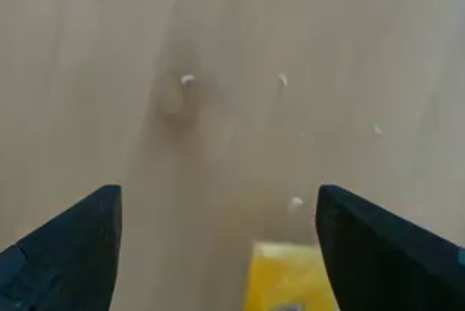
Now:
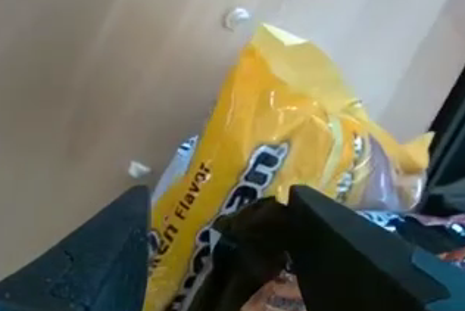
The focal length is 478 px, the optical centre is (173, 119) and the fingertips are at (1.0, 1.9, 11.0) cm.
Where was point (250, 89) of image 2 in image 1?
[262, 276]
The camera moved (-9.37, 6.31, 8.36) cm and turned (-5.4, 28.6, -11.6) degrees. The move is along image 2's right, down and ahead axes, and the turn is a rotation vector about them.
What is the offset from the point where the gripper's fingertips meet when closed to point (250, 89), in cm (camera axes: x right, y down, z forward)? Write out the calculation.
In image 1: (262, 276)
Lens distortion: small
Corrected for the turn = (262, 276) rotated by (5.4, -28.6, 11.6) degrees = (-11, 223)
Parallax in x = -11 - 250 = -261 px
Pixels from centre = -11 - 173 = -184 px
Depth = (focal length * move right - pixels from centre * move ahead) / parallax = (478 * (-9.37) - (-184) * 8.36) / (-261) = (-4478.86 - (-1538.24)) / (-261) = -2940.62 / (-261) = 11.3 cm
Right of the camera = (x - centre x) * depth / focal length = (250 - 173) * 11.3 / 478 = 1.8 cm
Down from the camera = (y - centre y) * depth / focal length = (89 - 119) * 11.3 / 478 = -0.7 cm
Offset = (right, down, depth) - fingertips = (1.8, -0.7, 11.3) - (1.0, 1.9, 11.0) = (0.8, -2.6, 0.3) cm
Would the fingertips close on that exact spot? no
